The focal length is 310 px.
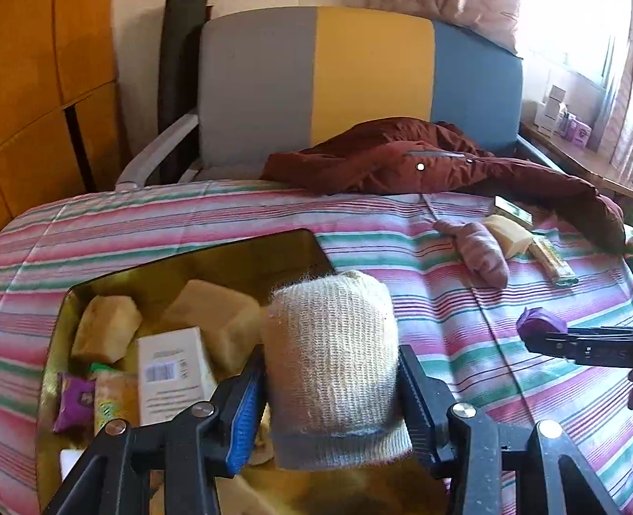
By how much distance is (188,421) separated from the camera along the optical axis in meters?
0.07

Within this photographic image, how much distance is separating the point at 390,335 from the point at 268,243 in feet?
0.68

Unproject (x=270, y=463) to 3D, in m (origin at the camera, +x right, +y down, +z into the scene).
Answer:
(-0.035, 0.148, 0.182)

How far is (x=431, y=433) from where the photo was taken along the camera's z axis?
0.217 feet

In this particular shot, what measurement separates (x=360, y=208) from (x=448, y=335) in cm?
21.3

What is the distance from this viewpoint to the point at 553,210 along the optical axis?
466 millimetres

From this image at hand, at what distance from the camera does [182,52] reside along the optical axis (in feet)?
2.64

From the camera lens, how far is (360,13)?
2.347ft

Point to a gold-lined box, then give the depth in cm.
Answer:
[260,256], 30.1 cm

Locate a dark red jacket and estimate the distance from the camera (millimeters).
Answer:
(438, 167), 435 millimeters

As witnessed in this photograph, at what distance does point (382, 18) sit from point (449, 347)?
0.96m

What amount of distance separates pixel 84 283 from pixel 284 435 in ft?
0.92

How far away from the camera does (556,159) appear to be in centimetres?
85.5

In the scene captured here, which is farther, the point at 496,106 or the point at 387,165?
the point at 496,106

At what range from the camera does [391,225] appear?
0.40 meters

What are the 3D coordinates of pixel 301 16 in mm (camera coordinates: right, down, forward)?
(-58, -752, 728)

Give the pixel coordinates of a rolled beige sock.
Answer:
(334,355)

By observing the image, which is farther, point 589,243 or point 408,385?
point 589,243

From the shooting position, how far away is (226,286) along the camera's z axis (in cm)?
30.7

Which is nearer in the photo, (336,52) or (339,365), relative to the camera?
(339,365)
